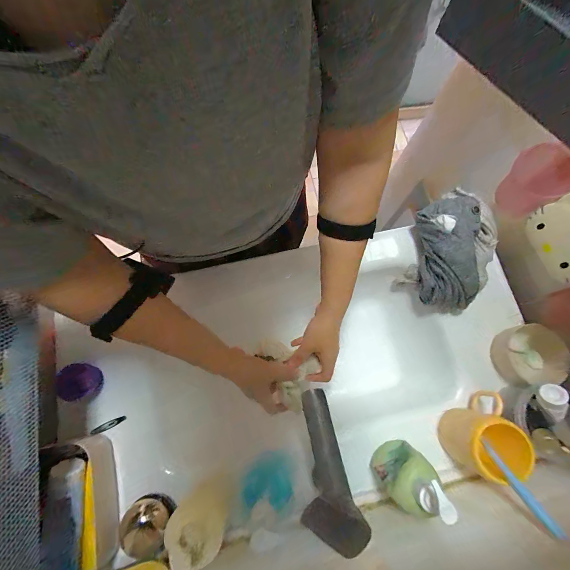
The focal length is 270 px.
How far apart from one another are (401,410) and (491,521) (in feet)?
0.625

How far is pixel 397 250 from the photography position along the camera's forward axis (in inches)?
23.25

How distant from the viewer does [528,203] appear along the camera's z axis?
47.1 centimetres

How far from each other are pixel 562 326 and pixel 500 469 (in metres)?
0.258

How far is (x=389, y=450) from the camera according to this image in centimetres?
46.0

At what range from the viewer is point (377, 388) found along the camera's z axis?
59.3 cm

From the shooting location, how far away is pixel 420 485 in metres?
0.349

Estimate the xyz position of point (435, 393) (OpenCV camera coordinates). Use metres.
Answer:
(0.296, 0.214, 0.529)

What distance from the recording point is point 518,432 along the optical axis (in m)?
0.402

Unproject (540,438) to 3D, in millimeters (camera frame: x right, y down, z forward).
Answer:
(389, 233, 409)

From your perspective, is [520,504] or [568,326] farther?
[568,326]

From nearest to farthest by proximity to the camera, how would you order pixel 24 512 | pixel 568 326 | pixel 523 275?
pixel 24 512 < pixel 568 326 < pixel 523 275

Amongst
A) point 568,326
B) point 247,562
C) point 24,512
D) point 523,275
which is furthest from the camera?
point 523,275

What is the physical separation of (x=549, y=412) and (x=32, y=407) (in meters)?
0.705

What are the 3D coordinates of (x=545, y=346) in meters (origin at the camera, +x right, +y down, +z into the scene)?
(0.469, 0.110, 0.483)

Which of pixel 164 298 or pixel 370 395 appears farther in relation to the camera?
pixel 370 395

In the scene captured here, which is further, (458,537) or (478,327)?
(478,327)

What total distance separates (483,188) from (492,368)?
1.203 feet

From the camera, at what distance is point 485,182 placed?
0.560 m

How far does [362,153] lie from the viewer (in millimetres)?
278

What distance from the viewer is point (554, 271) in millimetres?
447

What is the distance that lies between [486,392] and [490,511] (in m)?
0.175

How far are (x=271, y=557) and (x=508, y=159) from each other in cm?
78.5
